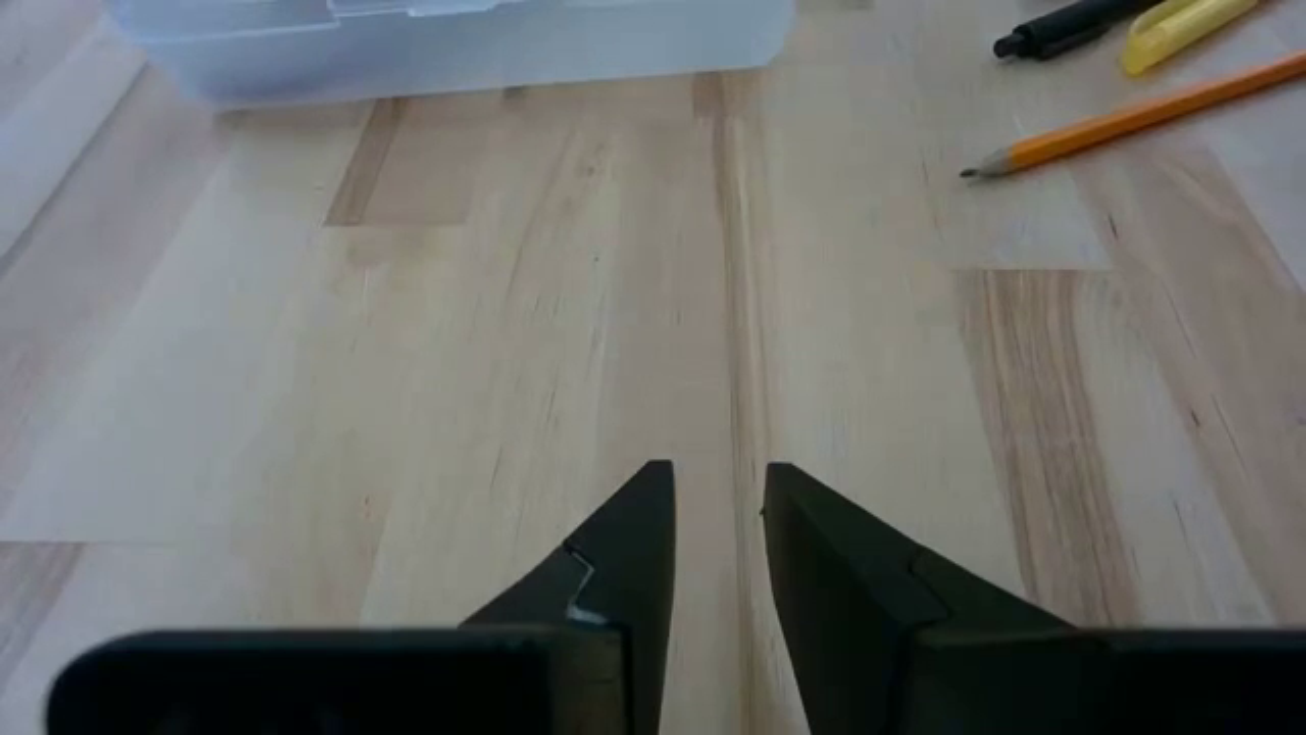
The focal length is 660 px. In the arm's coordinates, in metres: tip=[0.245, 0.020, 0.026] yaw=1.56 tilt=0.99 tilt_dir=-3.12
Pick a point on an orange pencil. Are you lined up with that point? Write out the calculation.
Orange pencil: pixel (1149, 113)
Going straight down, the gripper lands at: (717, 567)
Gap right in the picture ≈ 0.141 m
Gap up in the picture ≈ 0.134 m
Picture right, in the arm's axes = (cos(yaw), sin(yaw)) = (cos(1.56), sin(1.56)) = (0.011, 1.000)
Picture up, in the arm's axes = (-sin(yaw), cos(yaw)) = (-1.000, 0.011)
Move = gap right · picture right + gap up · picture up = 0.141 · (0.011, 1.000) + 0.134 · (-1.000, 0.011) = (-0.132, 0.142) m
New position = tip + move = (0.245, 0.020) + (-0.132, 0.142) = (0.113, 0.162) m
Length of the move = √((-0.132)² + 0.142²) = 0.194 m
Lined up (within 0.02 m)? 0.194 ≥ 0.02, so no
